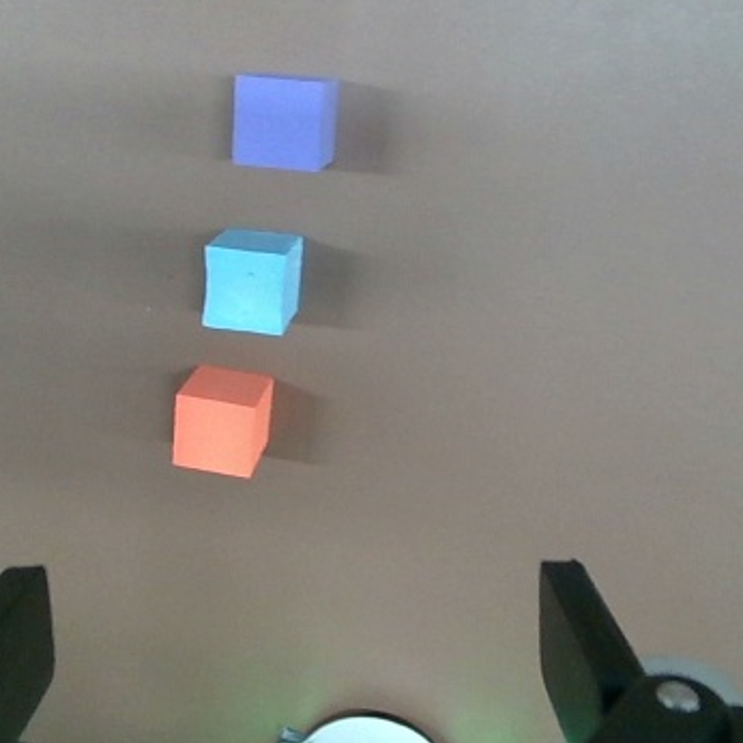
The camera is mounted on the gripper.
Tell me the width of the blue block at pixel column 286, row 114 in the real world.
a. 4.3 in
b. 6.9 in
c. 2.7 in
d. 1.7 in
c
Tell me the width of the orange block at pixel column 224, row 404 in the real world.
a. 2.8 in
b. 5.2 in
a
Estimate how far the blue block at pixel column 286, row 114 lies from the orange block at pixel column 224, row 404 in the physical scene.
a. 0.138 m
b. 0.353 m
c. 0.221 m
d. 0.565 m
c
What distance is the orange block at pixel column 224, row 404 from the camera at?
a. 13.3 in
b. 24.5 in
b
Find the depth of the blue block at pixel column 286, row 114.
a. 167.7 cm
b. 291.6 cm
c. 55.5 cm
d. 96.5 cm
c
